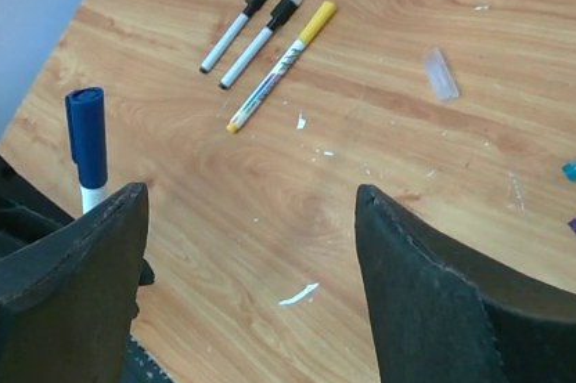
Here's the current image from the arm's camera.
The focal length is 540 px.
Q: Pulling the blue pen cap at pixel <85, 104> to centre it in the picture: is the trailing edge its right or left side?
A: Left.
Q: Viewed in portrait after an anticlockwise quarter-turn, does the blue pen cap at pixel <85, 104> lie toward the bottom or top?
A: Bottom.
